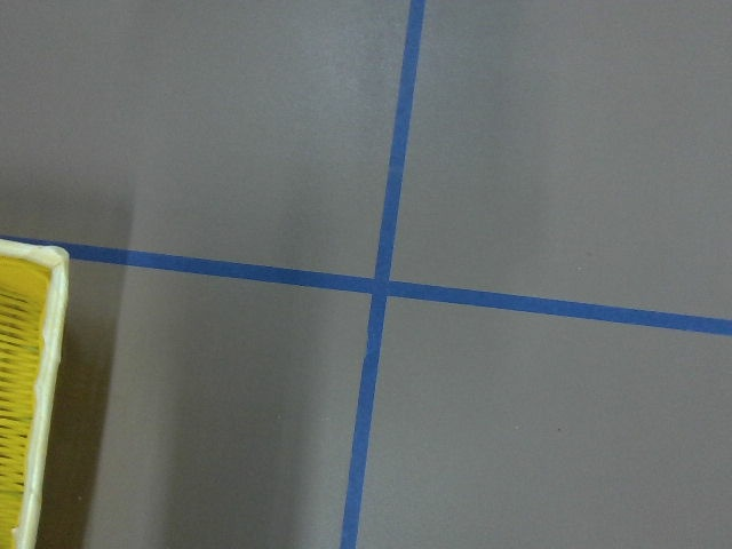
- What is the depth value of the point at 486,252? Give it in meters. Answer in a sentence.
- The camera sees the point at 486,252 at a depth of 0.353m.
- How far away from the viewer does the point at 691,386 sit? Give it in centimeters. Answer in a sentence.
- Looking through the camera, the point at 691,386 is about 34.9cm away.
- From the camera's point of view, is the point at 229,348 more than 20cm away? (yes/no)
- Yes
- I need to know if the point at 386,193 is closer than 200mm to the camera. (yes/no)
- No
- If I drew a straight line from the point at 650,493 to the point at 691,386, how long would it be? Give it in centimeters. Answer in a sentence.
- The straight-line distance between the point at 650,493 and the point at 691,386 is 7.6cm.
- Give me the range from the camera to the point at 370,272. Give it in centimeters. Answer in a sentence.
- From the lens, the point at 370,272 is about 35.1cm away.
